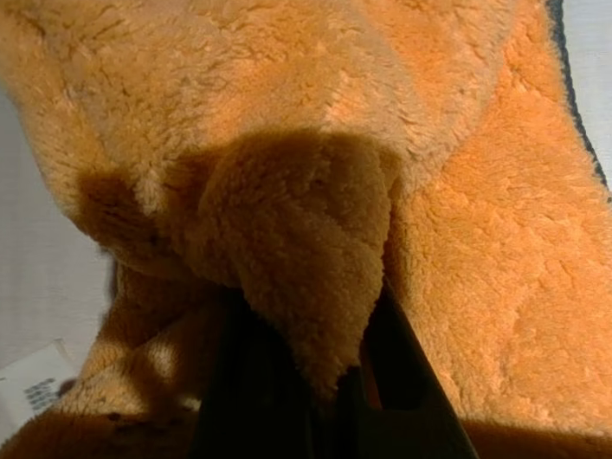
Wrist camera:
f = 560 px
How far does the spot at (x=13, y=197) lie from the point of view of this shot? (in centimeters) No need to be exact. Looking through the camera, the spot at (x=13, y=197) is about 14 centimeters away.
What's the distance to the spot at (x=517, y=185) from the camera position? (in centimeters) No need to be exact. Relative to the camera, the spot at (x=517, y=185) sits at a depth of 13 centimeters.
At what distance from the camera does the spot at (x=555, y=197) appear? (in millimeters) From the lens, the spot at (x=555, y=197) is about 131 millimeters away.
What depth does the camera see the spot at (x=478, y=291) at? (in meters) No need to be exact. The estimated depth of the spot at (x=478, y=291) from the camera is 0.13 meters.
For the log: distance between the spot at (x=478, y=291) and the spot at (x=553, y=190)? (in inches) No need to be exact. The estimated distance from the spot at (x=553, y=190) to the spot at (x=478, y=291) is 1 inch.
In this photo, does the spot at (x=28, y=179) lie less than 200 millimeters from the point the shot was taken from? Yes.
